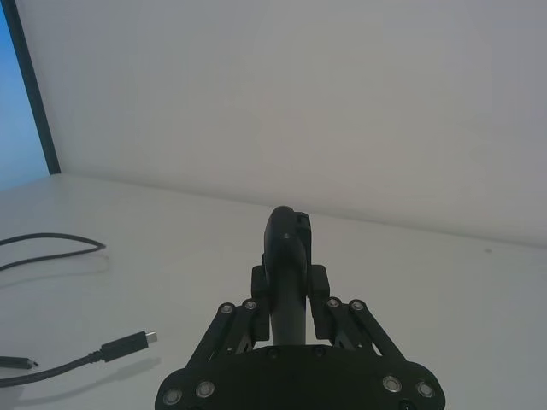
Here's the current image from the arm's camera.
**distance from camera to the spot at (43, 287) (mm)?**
That's 438 mm.

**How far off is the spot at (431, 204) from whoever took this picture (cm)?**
Roughly 61.7 cm from the viewpoint.

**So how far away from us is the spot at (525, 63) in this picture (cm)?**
The camera is 48.3 cm from the spot at (525, 63).

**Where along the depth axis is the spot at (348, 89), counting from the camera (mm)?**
571 mm.

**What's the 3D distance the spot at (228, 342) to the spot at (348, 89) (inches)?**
Around 20.7 in.

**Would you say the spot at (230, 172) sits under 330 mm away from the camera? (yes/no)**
No.

